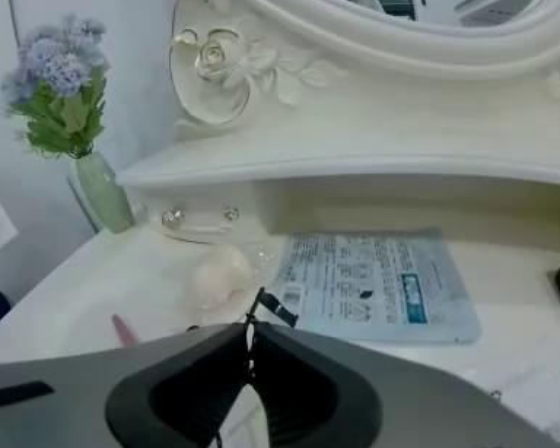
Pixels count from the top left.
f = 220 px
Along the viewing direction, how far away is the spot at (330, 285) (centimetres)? 16.8 centimetres
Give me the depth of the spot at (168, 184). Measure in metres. 0.183 metres
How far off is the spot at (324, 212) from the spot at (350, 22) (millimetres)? 196 millimetres
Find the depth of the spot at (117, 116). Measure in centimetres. 34.9 centimetres
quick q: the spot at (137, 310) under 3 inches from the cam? no
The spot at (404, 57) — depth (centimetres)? 16.5 centimetres
